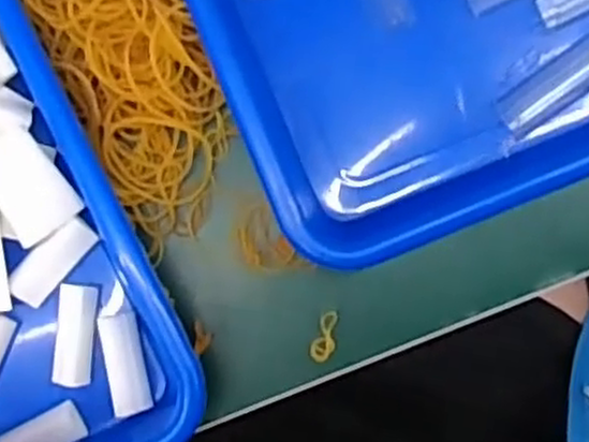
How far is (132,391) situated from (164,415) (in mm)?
18

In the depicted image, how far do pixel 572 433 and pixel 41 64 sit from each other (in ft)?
1.029

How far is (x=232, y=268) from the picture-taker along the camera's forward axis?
14.56 inches

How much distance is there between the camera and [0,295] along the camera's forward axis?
0.356 meters

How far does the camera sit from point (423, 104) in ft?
1.247

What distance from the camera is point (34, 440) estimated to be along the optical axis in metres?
0.359

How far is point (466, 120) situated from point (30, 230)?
7.97 inches

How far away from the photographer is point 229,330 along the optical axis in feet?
1.234

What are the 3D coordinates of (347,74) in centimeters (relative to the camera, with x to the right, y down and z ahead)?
(2.3, -6.7, 37.7)

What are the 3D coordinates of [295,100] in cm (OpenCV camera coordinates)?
(0.0, -5.5, 37.3)

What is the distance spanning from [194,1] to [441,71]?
0.116 meters

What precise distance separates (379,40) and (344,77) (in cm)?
2.3

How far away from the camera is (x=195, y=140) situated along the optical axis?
0.373 metres

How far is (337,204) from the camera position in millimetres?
369

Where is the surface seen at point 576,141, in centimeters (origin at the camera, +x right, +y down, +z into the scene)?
(12.2, -3.4, 36.9)

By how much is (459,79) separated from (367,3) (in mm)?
54

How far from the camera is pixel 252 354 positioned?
37.6 cm

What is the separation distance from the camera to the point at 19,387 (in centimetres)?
36.7
